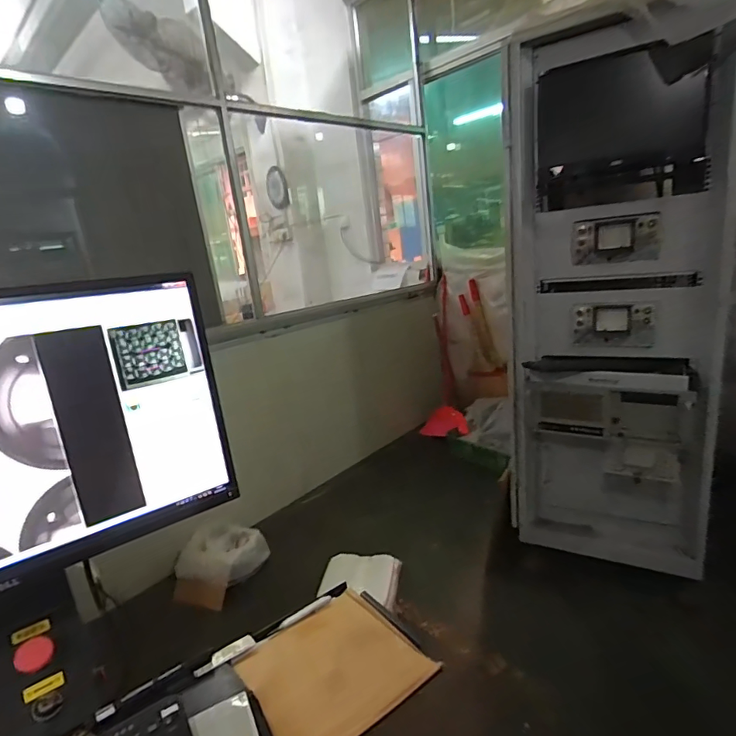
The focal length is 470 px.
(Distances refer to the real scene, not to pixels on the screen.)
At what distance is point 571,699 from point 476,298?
6.488 ft

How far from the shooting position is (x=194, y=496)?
25.36 inches

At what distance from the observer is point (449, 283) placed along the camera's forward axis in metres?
2.907

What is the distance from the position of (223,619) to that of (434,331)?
1.888 metres

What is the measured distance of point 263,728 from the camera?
20.10 inches

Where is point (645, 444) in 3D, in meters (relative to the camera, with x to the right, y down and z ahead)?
(0.933, 0.256, 1.534)

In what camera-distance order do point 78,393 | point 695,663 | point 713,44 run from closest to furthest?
point 78,393, point 713,44, point 695,663

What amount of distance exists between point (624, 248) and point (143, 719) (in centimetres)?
152.5

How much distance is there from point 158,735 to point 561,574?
1.586 metres

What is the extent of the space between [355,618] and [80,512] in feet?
1.291

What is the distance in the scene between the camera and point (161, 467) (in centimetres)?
62.1

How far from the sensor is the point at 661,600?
5.184ft

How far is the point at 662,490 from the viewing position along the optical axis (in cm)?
139.6

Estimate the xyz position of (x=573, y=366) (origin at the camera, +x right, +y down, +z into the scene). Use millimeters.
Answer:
(686, -6, 1533)

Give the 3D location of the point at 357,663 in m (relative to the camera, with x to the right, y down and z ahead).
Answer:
(-0.013, 0.385, 0.600)

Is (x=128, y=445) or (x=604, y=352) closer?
(x=128, y=445)

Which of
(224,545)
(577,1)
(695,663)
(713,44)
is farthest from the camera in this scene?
(224,545)

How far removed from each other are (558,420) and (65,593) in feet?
5.043

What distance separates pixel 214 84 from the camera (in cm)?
195.7

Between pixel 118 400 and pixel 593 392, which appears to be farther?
pixel 593 392

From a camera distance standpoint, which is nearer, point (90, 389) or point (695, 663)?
point (90, 389)

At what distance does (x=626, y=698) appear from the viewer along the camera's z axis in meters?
1.603

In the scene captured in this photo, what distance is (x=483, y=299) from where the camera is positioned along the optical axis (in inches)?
109.74
